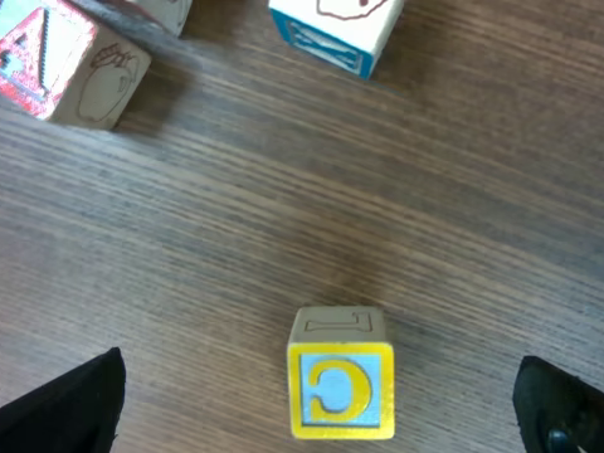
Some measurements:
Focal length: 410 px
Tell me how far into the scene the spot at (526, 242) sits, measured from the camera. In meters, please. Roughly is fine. 0.13
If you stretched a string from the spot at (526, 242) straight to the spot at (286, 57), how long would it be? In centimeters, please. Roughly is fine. 10
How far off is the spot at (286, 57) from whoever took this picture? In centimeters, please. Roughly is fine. 13
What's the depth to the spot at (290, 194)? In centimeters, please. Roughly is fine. 14
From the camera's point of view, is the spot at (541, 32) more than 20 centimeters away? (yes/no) No.
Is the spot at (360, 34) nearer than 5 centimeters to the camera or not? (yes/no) No.
